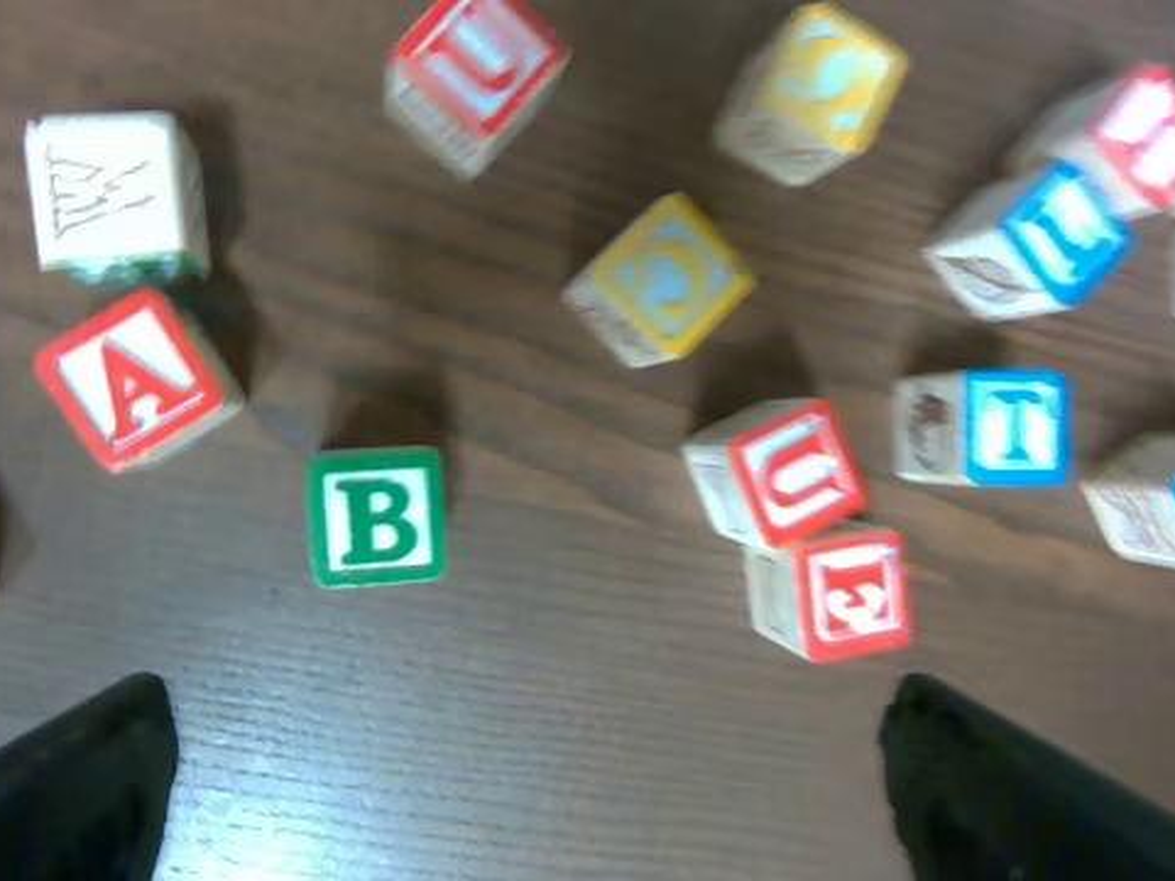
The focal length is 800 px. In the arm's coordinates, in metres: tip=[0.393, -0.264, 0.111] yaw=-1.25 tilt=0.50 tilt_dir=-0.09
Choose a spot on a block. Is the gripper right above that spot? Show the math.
Block: at (667, 280)
Going straight down, the gripper lands at: (433, 588)
Gap right in the picture: about 0.055 m
Gap up in the picture: about 0.073 m
Picture right, in the arm's axes = (cos(yaw), sin(yaw)) = (cos(-1.25), sin(-1.25)) = (0.315, -0.949)
Picture up, in the arm's axes = (-sin(yaw), cos(yaw)) = (0.949, 0.315)
Move = gap right * picture right + gap up * picture up = 0.055 * (0.315, -0.949) + 0.073 * (0.949, 0.315) = (0.087, -0.029) m
Goal = tip + move = (0.393, -0.264) + (0.087, -0.029) = (0.480, -0.293) m
Length of the move = sqrt(0.087^2 + (-0.029)^2) = 0.092 m
Lined up (within 0.02 m)? 0.092 >= 0.02, so no
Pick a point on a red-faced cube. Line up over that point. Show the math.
Red-faced cube: at (143, 390)
Going straight down, the gripper lands at: (433, 588)
Gap right in the picture: about -0.063 m
Gap up in the picture: about 0.044 m
Picture right, in the arm's axes = (cos(yaw), sin(yaw)) = (cos(-1.25), sin(-1.25)) = (0.315, -0.949)
Picture up, in the arm's axes = (-sin(yaw), cos(yaw)) = (0.949, 0.315)
Move = gap right * picture right + gap up * picture up = -0.063 * (0.315, -0.949) + 0.044 * (0.949, 0.315) = (0.022, 0.074) m
Goal = tip + move = (0.393, -0.264) + (0.022, 0.074) = (0.415, -0.190) m
Length of the move = sqrt(0.022^2 + 0.074^2) = 0.077 m
Lined up to begin with (within 0.02 m)? 0.077 >= 0.02, so no
